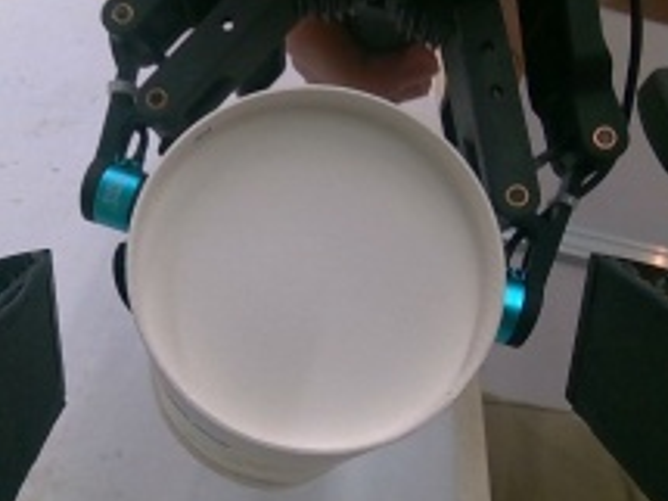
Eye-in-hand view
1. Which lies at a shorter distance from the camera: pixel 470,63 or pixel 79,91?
Pixel 470,63
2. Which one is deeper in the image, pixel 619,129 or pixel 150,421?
Pixel 150,421
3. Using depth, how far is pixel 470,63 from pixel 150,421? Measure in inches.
6.5 inches
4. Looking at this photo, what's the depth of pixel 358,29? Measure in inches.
8.1 inches
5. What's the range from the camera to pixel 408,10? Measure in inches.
6.4 inches
